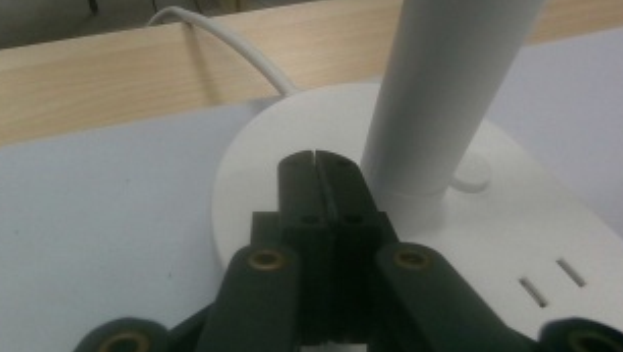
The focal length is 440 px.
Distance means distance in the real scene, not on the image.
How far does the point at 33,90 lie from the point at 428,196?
205 millimetres

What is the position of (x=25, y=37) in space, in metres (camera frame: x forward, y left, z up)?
(1.274, 0.884, 0.429)

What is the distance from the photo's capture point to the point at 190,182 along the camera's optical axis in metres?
0.158

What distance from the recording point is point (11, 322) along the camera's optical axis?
0.121 meters

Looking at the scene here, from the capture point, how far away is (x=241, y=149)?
131 millimetres

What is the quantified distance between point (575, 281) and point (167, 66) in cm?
20.3

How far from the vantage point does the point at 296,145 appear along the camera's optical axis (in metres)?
0.134

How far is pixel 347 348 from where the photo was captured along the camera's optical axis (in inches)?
3.48

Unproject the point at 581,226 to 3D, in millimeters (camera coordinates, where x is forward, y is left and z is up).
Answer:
(125, -72, -13)

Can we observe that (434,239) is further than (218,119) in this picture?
No

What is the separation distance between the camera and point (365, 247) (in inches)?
2.96

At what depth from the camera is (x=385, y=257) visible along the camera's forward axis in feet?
0.225

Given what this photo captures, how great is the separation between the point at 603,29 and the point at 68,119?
1.047 feet

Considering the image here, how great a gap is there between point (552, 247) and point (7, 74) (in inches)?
10.00

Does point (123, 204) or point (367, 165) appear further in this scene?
point (123, 204)

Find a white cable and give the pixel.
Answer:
[227,35]

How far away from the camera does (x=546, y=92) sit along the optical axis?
0.679 feet
